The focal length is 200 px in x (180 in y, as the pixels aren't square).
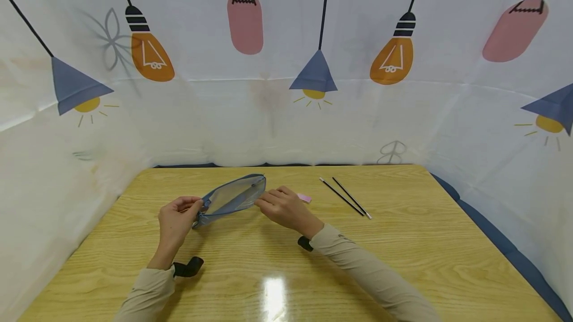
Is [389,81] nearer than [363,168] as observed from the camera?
Yes

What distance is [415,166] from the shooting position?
0.731 m

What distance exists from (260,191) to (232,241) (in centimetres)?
15.0

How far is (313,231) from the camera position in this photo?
0.404 metres

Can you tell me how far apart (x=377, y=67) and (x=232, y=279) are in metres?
0.664

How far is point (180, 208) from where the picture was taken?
1.465 feet

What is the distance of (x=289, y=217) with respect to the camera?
40.1 centimetres

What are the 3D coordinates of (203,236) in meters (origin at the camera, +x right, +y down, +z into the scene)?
(-0.209, 0.207, 0.513)

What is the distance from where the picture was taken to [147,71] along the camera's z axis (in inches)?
20.78

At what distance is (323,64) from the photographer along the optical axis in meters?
0.516

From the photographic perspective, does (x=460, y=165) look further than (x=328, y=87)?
Yes

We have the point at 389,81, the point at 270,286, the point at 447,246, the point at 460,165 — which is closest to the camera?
the point at 270,286

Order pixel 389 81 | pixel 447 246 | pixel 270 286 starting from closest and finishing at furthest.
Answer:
pixel 270 286 → pixel 447 246 → pixel 389 81

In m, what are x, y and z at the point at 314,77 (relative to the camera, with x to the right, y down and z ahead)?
(0.074, -0.249, 0.543)

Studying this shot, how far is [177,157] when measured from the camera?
719mm

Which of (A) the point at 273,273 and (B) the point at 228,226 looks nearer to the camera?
(A) the point at 273,273

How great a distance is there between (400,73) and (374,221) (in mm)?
443

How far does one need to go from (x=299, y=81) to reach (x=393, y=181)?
1.518ft

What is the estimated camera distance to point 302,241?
1.505 ft

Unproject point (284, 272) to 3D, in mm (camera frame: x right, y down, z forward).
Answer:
(-4, 267, 444)

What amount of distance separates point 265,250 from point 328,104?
18.39 inches

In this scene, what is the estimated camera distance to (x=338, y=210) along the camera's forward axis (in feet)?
1.899

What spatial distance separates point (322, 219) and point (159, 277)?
37.7cm
